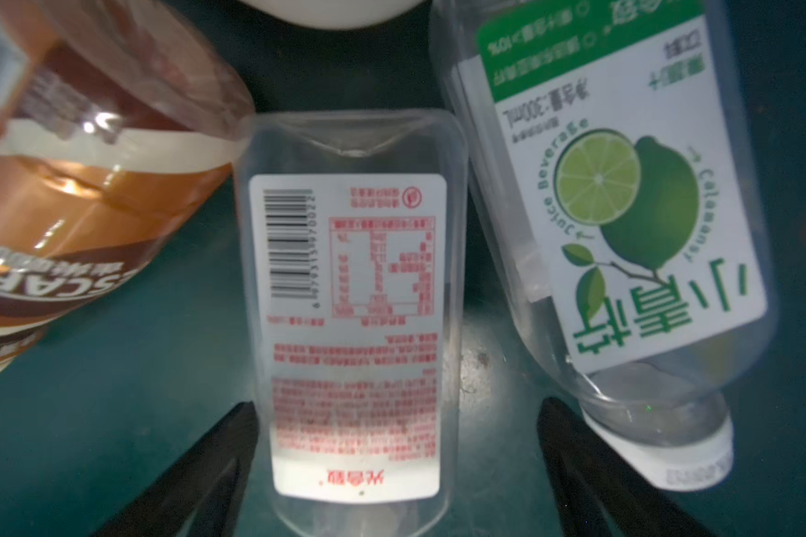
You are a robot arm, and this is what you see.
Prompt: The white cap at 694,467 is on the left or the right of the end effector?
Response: Right.

